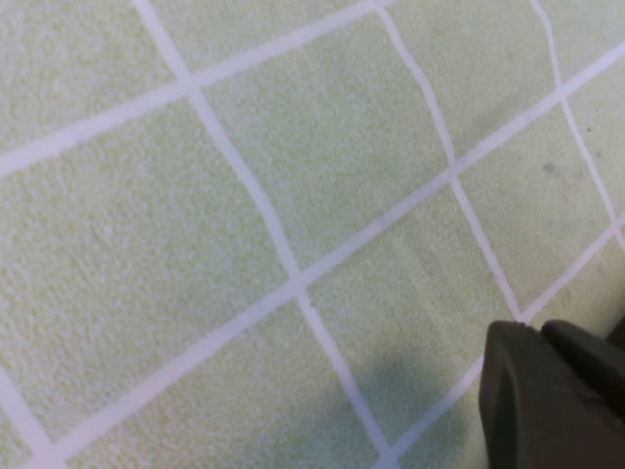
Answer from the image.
Query: In this picture, how far from the camera is the spot at 160,169? Use a full sentence.
Result: Measured from the camera, the spot at 160,169 is 9.4 cm away.
Query: Measure the straight-line distance from the spot at 385,185 to the spot at 160,169. Use a full sentence.
Result: The spot at 385,185 and the spot at 160,169 are 4.6 cm apart.
Query: Give an estimate of the distance between the spot at 386,285 and the spot at 419,275. Use a full sentence.
Result: The real-world distance between the spot at 386,285 and the spot at 419,275 is approximately 0.9 cm.
Query: In three-dimensional space, how far apart are the spot at 545,83 and the spot at 525,191? Use a full sentence.
Result: The distance of the spot at 545,83 from the spot at 525,191 is about 2.9 cm.
